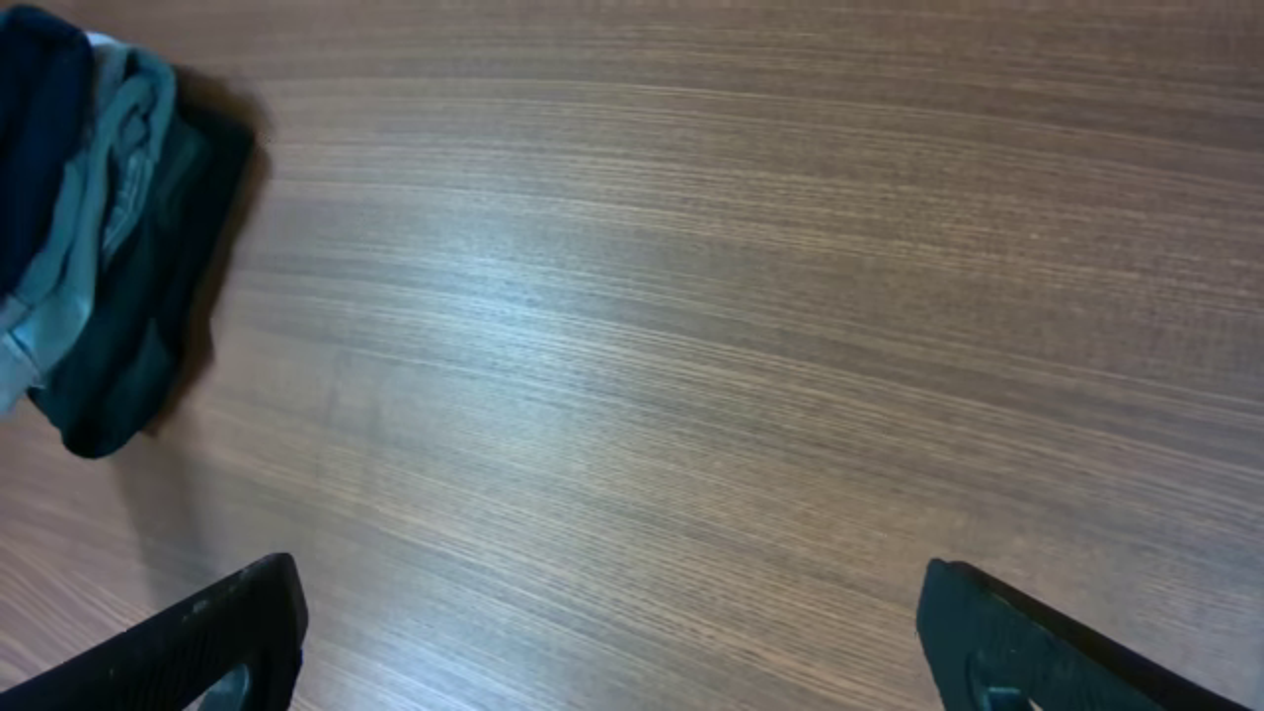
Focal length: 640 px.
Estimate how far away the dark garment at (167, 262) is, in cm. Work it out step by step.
Actual span ≈ 25.3 cm
Edge pixels: (69, 448), (239, 127)
Span in pixels = √((239 - 69)² + (448 - 127)²) = 363 px
Distance from the camera = focal length × actual span / span in pixels = 640 × 25.3 / 363 = 44.6 cm
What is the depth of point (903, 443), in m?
0.30
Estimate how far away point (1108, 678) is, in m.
0.06
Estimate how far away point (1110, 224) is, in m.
0.28
